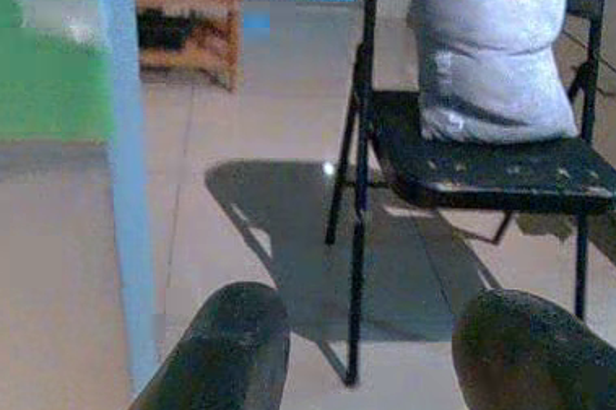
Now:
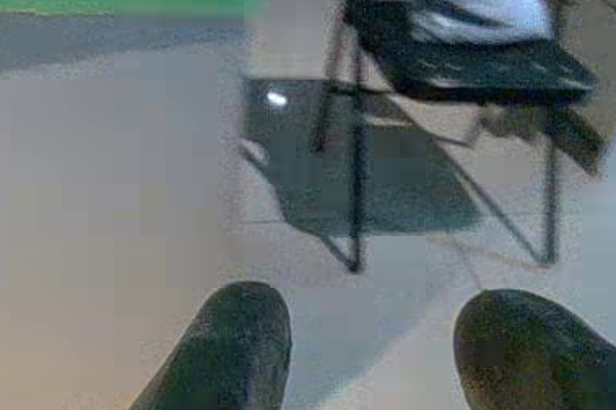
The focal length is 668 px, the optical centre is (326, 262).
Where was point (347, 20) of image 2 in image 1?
[354, 108]
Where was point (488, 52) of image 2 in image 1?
[504, 152]
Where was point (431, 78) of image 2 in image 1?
[432, 181]
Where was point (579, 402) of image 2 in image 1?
on the gripper
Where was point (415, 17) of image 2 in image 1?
[423, 110]
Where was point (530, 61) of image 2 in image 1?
[551, 162]
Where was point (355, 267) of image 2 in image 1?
[352, 381]
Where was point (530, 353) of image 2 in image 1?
on the gripper
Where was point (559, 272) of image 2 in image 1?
hidden
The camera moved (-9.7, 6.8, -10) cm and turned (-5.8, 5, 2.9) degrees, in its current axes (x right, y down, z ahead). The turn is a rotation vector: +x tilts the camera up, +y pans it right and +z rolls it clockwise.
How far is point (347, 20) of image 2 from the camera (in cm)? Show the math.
Same point in image 1: (354, 108)
Lens distortion: small
Without the rotation = (354, 108) rotated by (5.8, -5, -2.9) degrees = (286, 35)
Parallax in x = 286 - 347 = -61 px
Pixels from centre = 286 - 326 = -40 px
Depth = (focal length * move right - pixels from centre * move ahead) / parallax = (668 * (-9.7) - (-40) * (-10)) / (-61) = (-6479.6 - 400) / (-61) = -6879.6 / (-61) = 112.8 cm
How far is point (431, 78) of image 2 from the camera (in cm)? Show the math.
Same point in image 1: (432, 181)
Lens distortion: small
Without the rotation = (432, 181) rotated by (5.8, -5, -2.9) degrees = (368, 109)
Parallax in x = 368 - 431 = -63 px
Pixels from centre = 368 - 326 = 42 px
Depth = (focal length * move right - pixels from centre * move ahead) / parallax = (668 * (-9.7) - 42 * (-10)) / (-63) = (-6479.6 - (-420)) / (-63) = -6059.6 / (-63) = 96.2 cm
